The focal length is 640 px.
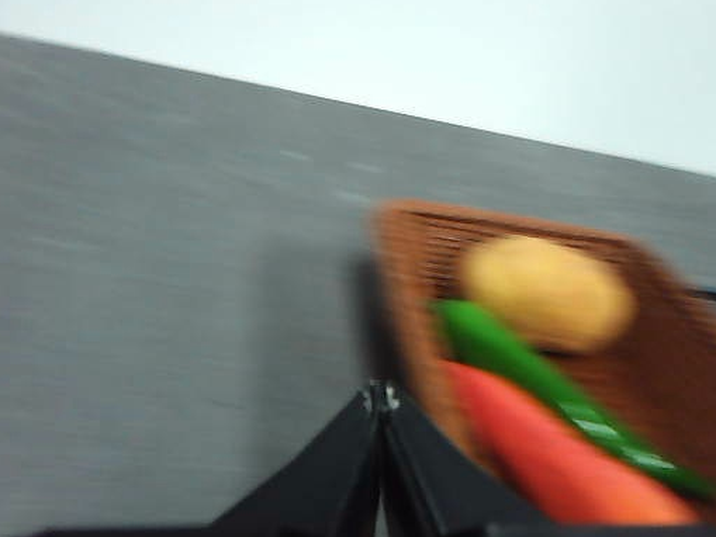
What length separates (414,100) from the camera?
2.469ft

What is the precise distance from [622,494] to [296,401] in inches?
5.81

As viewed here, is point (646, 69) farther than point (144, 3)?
Yes

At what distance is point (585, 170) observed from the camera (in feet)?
2.425

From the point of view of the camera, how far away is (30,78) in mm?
575

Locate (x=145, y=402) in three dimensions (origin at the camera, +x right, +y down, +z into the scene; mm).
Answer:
(-93, 59, 284)

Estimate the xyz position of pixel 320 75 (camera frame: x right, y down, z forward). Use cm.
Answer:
(-4.2, -21.8, 72.4)

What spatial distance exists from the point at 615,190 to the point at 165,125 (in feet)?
1.559

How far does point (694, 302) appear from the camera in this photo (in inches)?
14.28

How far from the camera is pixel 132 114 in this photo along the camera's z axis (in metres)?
0.560

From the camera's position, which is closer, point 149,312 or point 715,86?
point 149,312

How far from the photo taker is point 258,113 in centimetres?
64.2

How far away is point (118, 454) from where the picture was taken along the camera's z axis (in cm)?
25.8

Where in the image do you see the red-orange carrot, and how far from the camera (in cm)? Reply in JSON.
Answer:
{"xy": [560, 458], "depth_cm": 25.8}

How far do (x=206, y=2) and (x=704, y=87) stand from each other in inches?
23.60

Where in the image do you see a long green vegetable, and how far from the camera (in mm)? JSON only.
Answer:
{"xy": [539, 380], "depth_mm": 308}

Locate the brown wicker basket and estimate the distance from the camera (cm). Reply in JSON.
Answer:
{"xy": [708, 360], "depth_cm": 33.6}

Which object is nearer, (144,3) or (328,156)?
(328,156)

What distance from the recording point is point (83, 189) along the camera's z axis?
42.8 cm

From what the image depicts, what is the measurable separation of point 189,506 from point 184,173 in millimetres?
294
